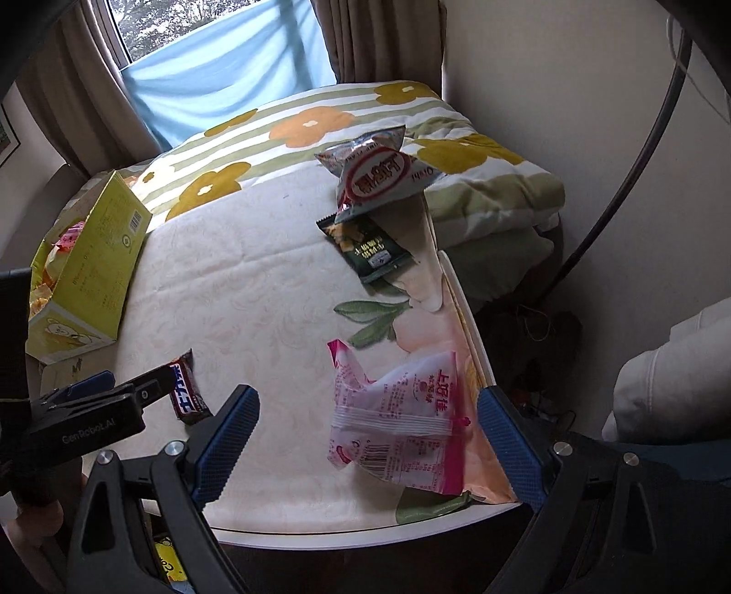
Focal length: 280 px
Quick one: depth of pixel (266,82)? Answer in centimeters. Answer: About 101 centimeters.
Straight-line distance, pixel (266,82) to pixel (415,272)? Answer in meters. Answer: roughly 1.49 meters
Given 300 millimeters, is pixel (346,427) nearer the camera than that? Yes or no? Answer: Yes
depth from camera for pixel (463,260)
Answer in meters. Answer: Somewhere near 0.52 meters.
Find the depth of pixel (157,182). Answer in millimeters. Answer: Around 791 millimeters.
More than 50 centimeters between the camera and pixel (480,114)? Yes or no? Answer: Yes
